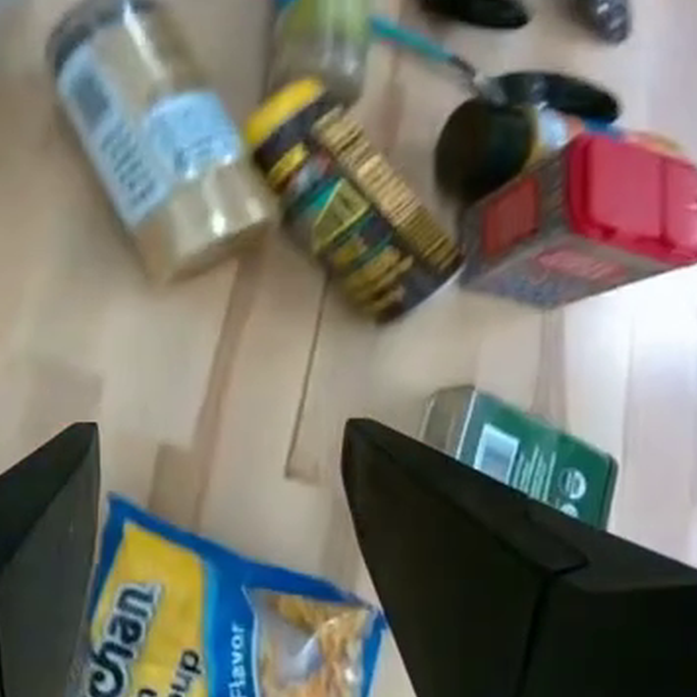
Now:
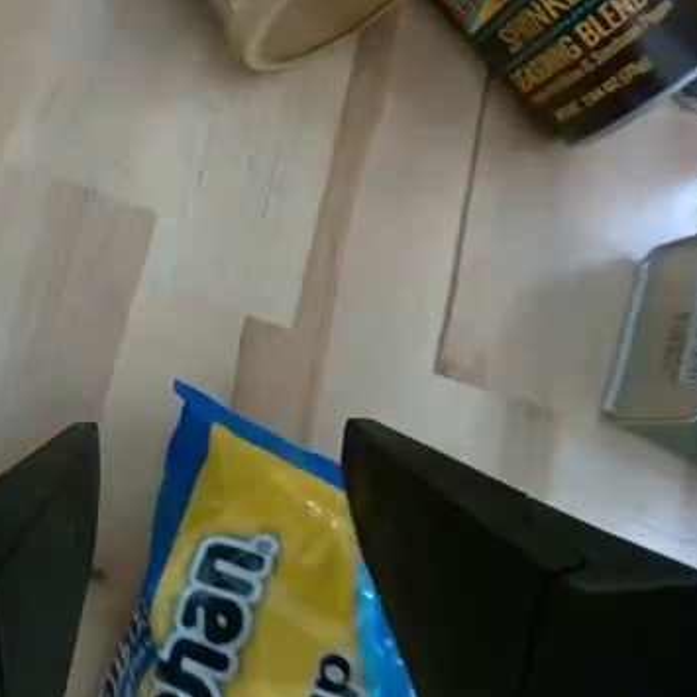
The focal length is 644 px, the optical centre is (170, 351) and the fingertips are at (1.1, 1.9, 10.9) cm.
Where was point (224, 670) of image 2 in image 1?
[130, 658]
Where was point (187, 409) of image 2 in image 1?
[113, 511]
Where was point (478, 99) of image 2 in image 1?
[320, 294]
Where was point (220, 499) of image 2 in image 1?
[130, 563]
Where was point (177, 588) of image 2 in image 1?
[105, 613]
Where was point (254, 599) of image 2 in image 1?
[148, 619]
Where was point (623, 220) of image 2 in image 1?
[417, 373]
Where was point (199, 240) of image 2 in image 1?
[131, 395]
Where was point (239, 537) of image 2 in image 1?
[140, 584]
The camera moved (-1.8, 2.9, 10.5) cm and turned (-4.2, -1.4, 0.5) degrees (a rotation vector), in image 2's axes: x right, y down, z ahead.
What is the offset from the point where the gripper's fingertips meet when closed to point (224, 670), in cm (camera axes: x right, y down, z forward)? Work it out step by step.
Same point in image 1: (130, 658)
Lens distortion: small
Without the rotation = (130, 658) rotated by (4.2, 1.4, -0.5) degrees = (149, 602)
Parallax in x = 149 - 224 = -75 px
Pixels from centre = 149 - 170 = -21 px
Depth = (focal length × move right - pixels from centre × move ahead) / parallax = (644 × (-1.8) - (-21) × 10.5) / (-75) = (-1159.2 - (-220.5)) / (-75) = -938.7 / (-75) = 12.5 cm
Right of the camera = (x - centre x) × depth / focal length = (224 - 170) × 12.5 / 644 = 1.0 cm
Down from the camera = (y - centre y) × depth / focal length = (670 - 351) × 12.5 / 644 = 6.2 cm
From the fingertips = (right, down, depth) - fingertips = (1.0, 6.2, 12.5) - (1.1, 1.9, 10.9) = (-0.1, 4.3, 1.6) cm
Between the fingers? no
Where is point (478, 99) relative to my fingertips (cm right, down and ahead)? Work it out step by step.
Same point in image 1: (320, 294)
Lens distortion: small
Without the rotation = (320, 294) rotated by (4.2, 1.4, -0.5) degrees = (337, 244)
Parallax in y = 244 - 99 = 145 px
Pixels from centre = 244 - 351 = -107 px
Depth = (focal length × move down - pixels from centre × move ahead) / parallax = (644 × 2.9 - (-107) × 10.5) / 145 = (1867.6 - (-1123.5)) / 145 = 2991.1 / 145 = 20.6 cm
Right of the camera ≈ 10.0 cm
Down from the camera ≈ -8.2 cm
From the fingertips = (right, down, depth) - fingertips = (10.0, -8.2, 20.6) - (1.1, 1.9, 10.9) = (8.9, -10.1, 9.7) cm
Between the fingers? no
